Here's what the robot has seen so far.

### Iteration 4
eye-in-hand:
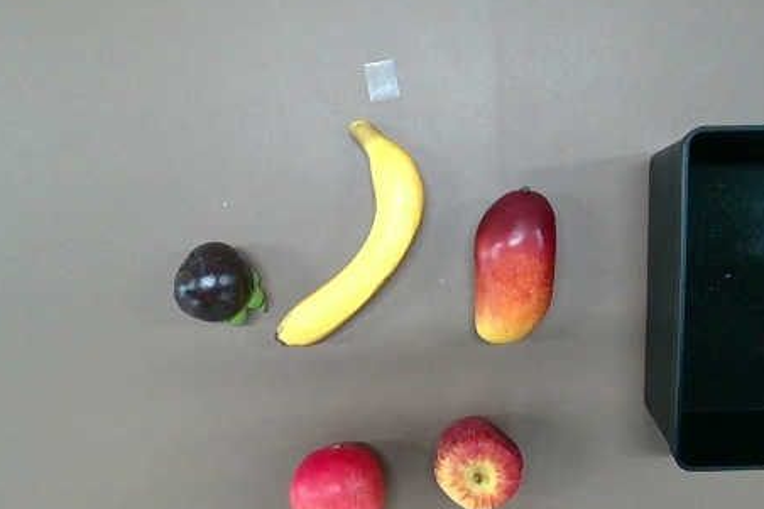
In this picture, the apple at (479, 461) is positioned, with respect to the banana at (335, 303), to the right.
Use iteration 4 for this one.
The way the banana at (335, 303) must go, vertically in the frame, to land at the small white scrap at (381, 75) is up.

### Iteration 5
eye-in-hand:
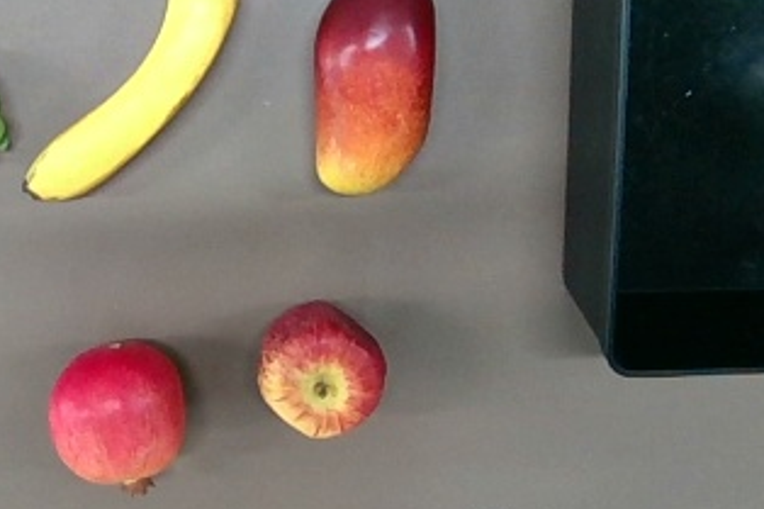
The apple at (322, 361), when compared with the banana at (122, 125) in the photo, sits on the right.
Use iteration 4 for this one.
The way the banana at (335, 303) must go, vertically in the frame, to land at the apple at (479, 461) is down.
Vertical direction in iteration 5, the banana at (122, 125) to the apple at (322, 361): down.
